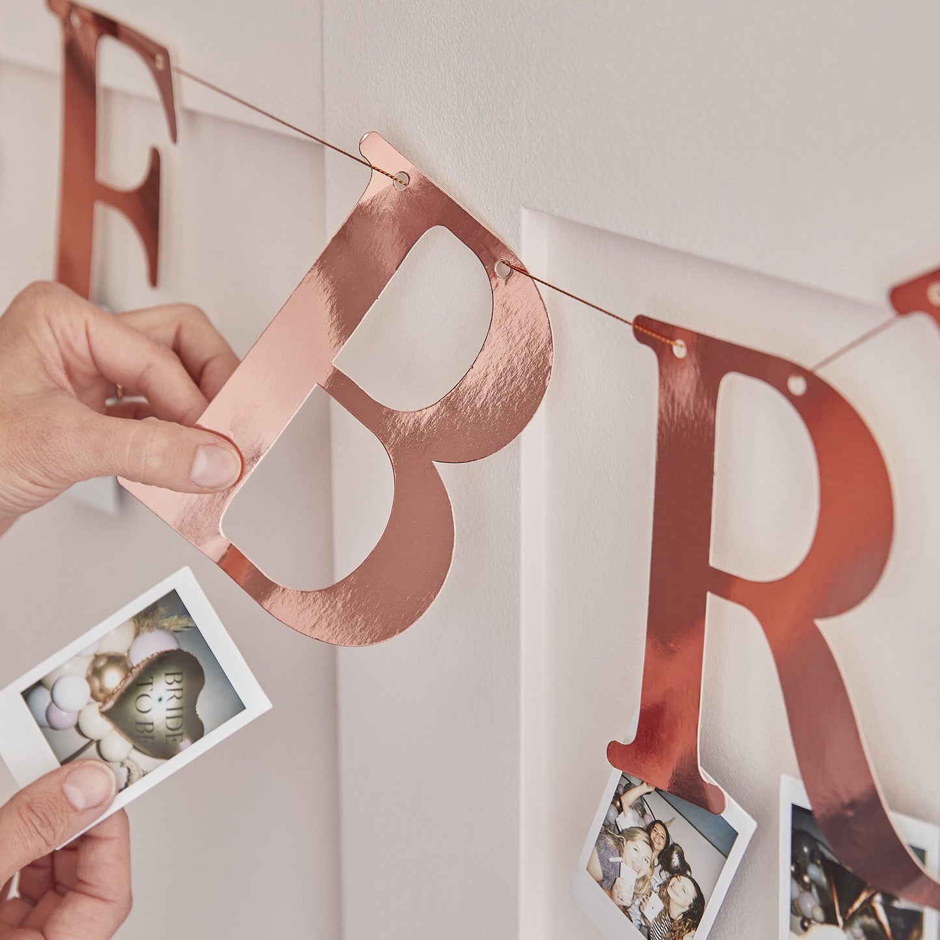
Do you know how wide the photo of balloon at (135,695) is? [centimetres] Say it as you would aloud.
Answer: Five centimetres.
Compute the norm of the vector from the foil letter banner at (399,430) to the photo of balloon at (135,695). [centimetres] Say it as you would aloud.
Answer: Fifteen centimetres.
